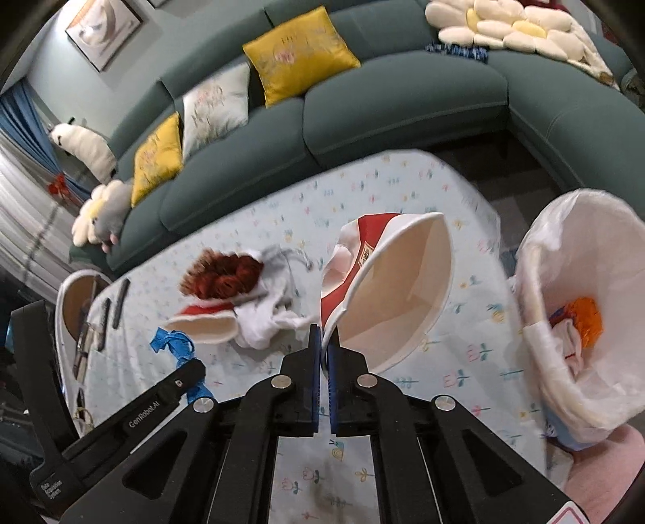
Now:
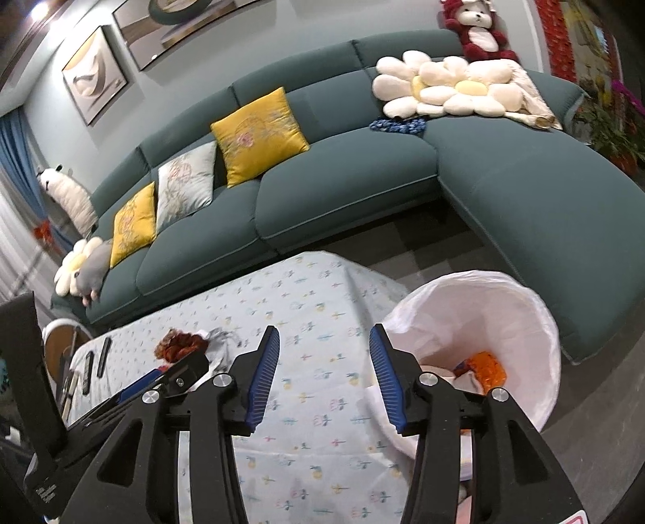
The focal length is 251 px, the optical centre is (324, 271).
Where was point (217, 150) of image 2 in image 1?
[251, 71]
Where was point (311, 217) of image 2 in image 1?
[373, 130]
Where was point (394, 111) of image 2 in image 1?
[451, 38]
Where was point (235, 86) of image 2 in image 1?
[268, 9]
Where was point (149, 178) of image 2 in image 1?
[172, 109]
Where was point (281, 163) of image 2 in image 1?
[328, 79]
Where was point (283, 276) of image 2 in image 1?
[366, 177]
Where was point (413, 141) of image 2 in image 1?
[478, 66]
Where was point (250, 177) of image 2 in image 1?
[292, 95]
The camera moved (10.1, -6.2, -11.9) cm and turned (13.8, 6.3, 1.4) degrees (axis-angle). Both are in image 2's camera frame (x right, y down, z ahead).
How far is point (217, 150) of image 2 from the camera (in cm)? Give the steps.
Same point in image 1: (251, 71)
Lens distortion: too large to triangulate
Estimated depth ~ 114.5 cm
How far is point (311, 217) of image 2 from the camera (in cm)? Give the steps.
Same point in image 1: (373, 130)
Lens distortion: too large to triangulate
Estimated depth ~ 84.6 cm
